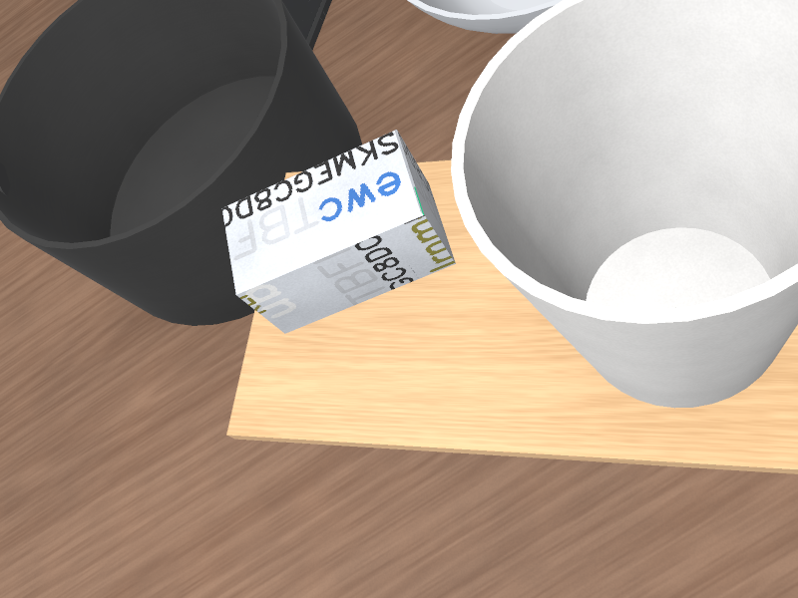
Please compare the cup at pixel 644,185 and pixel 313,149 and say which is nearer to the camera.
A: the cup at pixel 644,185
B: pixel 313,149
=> A: the cup at pixel 644,185
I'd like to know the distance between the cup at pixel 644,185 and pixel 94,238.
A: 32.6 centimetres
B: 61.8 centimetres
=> A: 32.6 centimetres
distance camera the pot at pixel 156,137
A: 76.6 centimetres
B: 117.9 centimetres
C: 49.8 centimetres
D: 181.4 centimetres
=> C: 49.8 centimetres
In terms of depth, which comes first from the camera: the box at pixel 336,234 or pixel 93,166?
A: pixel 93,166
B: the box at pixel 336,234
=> B: the box at pixel 336,234
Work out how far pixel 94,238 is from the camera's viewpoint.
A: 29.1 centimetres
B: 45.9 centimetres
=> B: 45.9 centimetres
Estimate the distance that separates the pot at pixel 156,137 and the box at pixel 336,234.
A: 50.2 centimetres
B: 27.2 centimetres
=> B: 27.2 centimetres
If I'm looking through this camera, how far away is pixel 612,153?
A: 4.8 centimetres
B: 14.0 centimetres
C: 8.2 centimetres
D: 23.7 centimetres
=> D: 23.7 centimetres
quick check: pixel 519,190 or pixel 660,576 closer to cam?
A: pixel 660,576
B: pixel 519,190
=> B: pixel 519,190
